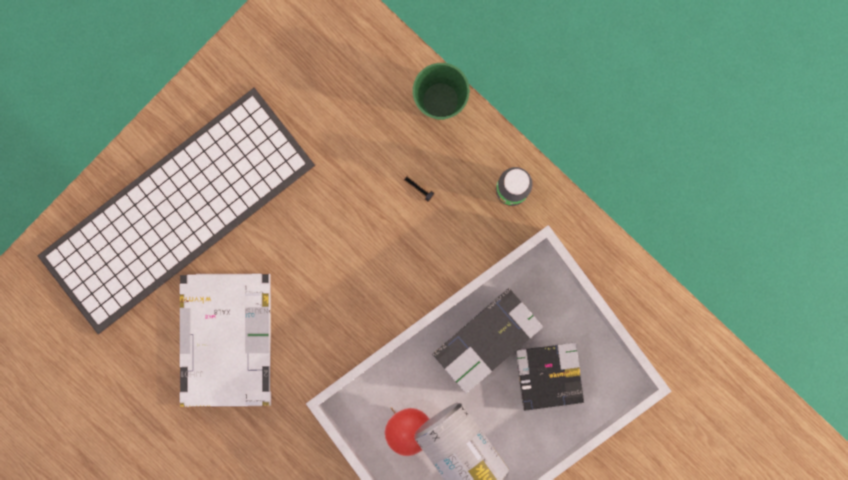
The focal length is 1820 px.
- lens-to-book at pixel (x=225, y=340) distance (feet): 7.7
- Euclidean the book at pixel (x=225, y=340)–the bottle at pixel (x=514, y=186) (feet): 1.4
- the box at pixel (x=549, y=376) distance from lens (feet): 7.6
- greater camera distance (pixel (x=844, y=258), pixel (x=221, y=116)): pixel (x=844, y=258)
